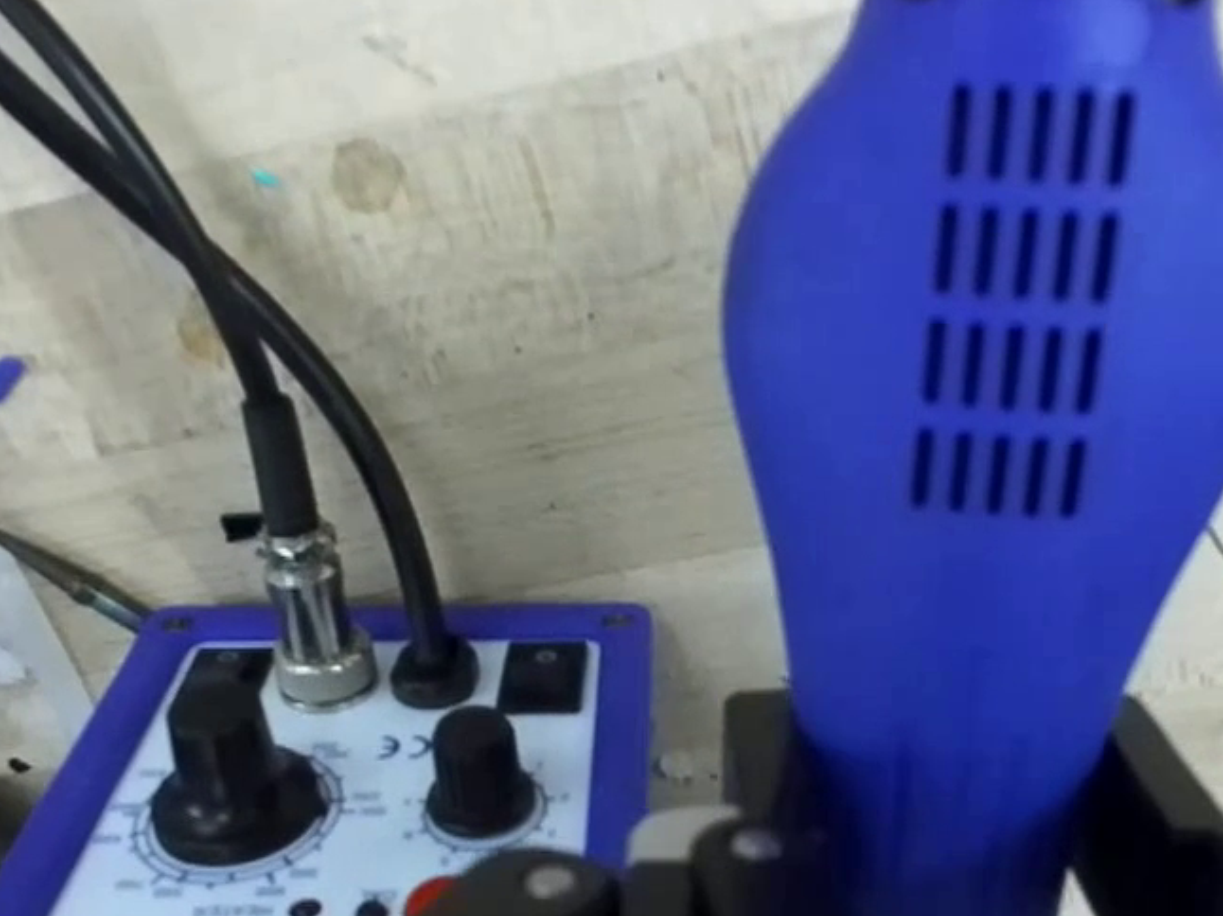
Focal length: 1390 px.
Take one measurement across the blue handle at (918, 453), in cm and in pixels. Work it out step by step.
Real size: about 4.8 cm
Endpoints: (734, 387), (1190, 551)
Size in pixels = sqrt((1190 - 734)^2 + (551 - 387)^2) = 485 px
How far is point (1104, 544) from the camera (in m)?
0.132
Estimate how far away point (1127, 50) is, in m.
0.113
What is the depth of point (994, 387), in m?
0.125
